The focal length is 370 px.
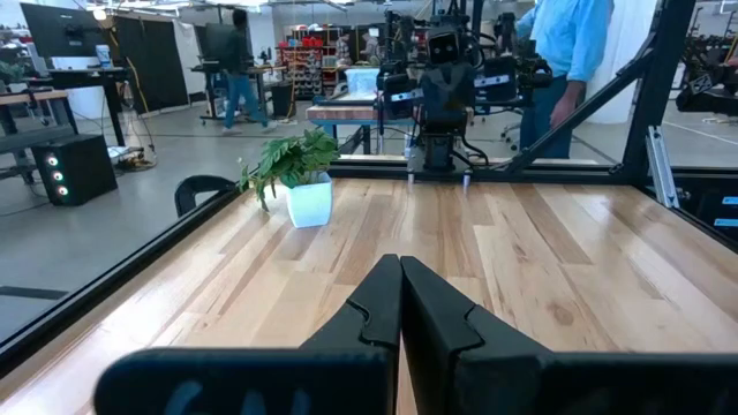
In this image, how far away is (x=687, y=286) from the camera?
1.299 feet

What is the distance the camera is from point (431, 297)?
0.257 ft

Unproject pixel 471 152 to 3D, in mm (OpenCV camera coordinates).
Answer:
(211, -125, 797)

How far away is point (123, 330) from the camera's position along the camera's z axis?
1.124 feet

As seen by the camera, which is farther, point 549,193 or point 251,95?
point 251,95

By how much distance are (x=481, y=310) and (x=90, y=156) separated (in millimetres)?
4031

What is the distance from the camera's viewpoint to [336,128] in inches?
86.20

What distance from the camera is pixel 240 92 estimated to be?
4350mm

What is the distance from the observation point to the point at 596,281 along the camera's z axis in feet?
1.33

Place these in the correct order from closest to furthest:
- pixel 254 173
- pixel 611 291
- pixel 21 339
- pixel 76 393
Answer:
pixel 76 393 < pixel 21 339 < pixel 611 291 < pixel 254 173

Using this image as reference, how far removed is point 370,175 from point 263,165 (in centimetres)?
30.5

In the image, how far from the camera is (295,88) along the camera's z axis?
4.37m

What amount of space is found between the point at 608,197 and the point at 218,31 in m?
4.49

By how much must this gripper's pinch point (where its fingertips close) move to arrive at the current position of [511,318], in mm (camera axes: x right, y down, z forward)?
(122, 83, 243)

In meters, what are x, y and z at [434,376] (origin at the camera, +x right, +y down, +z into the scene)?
(0.012, 0.032, 0.072)

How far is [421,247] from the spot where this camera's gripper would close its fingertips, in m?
0.38

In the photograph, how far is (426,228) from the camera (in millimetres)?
531

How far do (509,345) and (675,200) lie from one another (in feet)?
2.42

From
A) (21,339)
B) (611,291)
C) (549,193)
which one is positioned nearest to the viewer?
(21,339)

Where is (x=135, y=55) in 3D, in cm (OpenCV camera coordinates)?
(-239.2, -157.2, 373.5)

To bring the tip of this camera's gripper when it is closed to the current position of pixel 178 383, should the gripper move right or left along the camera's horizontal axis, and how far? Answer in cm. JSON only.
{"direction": "left", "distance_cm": 2.8}

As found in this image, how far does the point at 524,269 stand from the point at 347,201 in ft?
1.05

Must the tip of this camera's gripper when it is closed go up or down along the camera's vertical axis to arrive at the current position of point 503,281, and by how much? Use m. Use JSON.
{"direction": "down", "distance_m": 0.058}

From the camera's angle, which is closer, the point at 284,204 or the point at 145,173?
the point at 284,204

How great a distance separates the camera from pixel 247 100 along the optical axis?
4.38m

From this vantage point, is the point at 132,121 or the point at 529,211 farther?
the point at 132,121

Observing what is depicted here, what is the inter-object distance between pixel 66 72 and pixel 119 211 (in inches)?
45.28
